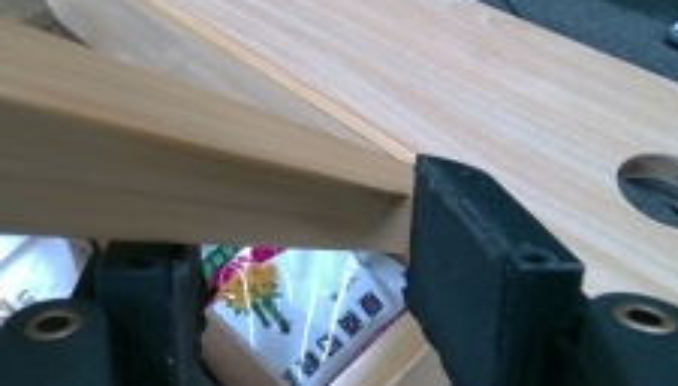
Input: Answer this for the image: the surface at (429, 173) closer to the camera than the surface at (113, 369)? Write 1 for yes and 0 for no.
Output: 0
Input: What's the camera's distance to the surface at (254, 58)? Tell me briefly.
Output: 26.8 cm from the camera.
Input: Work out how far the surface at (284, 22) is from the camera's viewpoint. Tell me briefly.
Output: About 41.9 cm.
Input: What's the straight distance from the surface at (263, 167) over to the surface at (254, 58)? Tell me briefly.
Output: 19.9 cm
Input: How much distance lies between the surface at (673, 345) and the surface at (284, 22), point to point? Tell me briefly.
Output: 37.8 cm
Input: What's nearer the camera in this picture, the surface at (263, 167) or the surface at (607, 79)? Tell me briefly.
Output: The surface at (263, 167) is closest.
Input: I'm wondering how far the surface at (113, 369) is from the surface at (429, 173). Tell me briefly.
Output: Around 5.3 cm.
